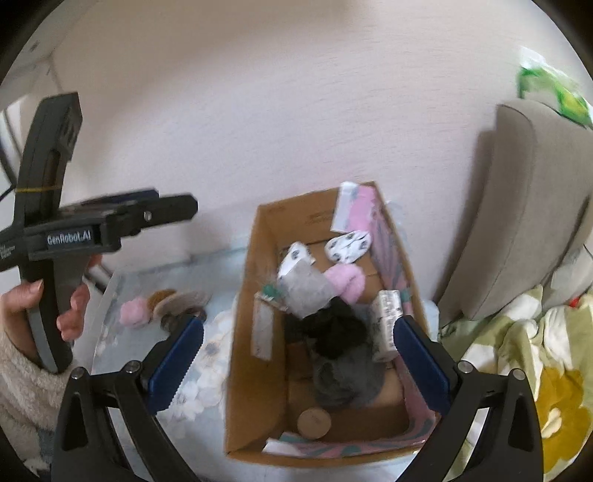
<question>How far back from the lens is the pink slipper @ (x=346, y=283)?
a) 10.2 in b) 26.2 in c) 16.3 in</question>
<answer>a</answer>
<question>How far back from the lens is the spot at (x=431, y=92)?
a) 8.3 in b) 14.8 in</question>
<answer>a</answer>
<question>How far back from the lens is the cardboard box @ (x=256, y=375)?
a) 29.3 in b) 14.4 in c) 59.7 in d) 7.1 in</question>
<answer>d</answer>
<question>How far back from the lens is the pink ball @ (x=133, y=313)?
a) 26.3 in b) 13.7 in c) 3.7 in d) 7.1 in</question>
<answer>b</answer>
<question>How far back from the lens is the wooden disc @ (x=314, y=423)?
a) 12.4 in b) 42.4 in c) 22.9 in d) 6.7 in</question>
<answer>d</answer>
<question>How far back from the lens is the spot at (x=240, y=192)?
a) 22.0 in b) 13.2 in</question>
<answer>b</answer>
